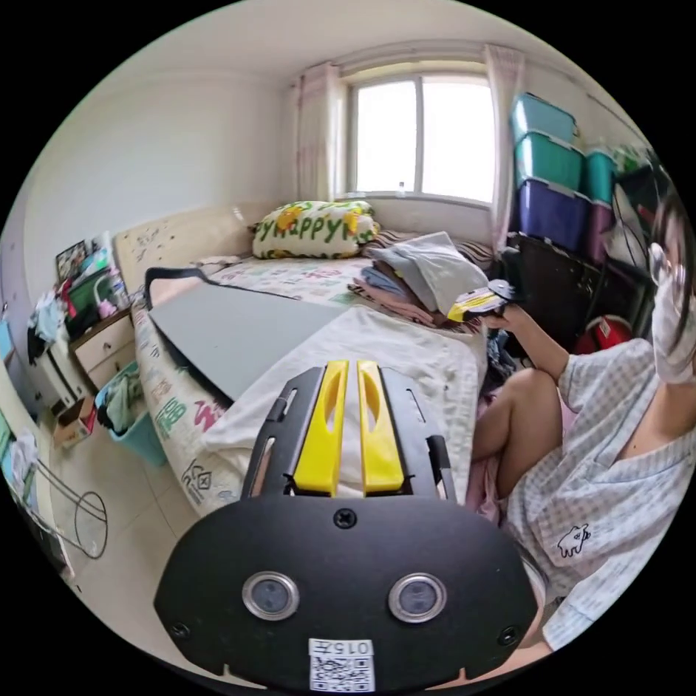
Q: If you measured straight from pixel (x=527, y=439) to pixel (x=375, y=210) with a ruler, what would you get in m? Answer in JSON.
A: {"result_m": 2.13}
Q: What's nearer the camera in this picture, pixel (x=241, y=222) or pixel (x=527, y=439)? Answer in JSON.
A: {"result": "pixel (x=527, y=439)"}
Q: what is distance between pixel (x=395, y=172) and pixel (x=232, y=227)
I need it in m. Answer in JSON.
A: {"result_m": 1.84}
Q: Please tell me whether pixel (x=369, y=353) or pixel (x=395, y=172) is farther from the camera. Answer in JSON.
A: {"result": "pixel (x=395, y=172)"}
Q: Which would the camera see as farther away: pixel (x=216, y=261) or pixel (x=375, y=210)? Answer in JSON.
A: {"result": "pixel (x=375, y=210)"}
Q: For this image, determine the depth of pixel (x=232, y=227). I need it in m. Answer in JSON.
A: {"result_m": 1.88}
